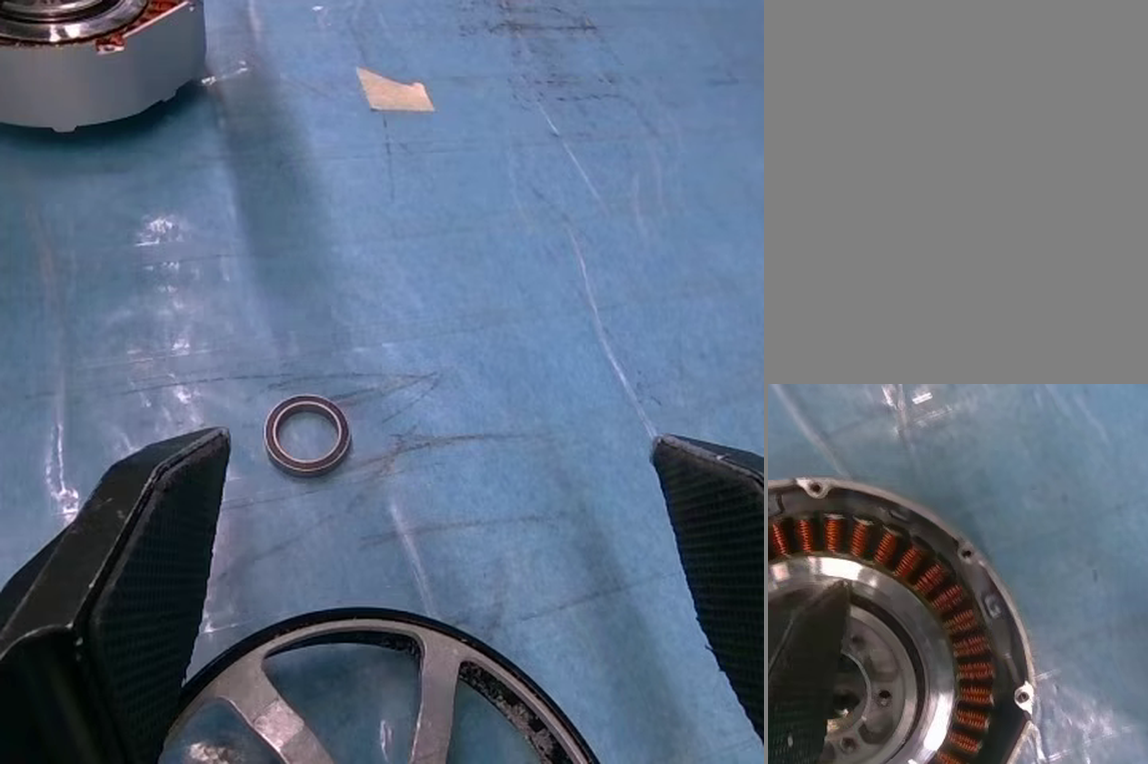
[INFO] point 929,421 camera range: 13 cm
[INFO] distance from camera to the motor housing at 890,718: 11 cm
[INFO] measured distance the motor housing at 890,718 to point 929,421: 7 cm
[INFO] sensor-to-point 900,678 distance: 11 cm
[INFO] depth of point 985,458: 13 cm
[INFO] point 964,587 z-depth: 11 cm
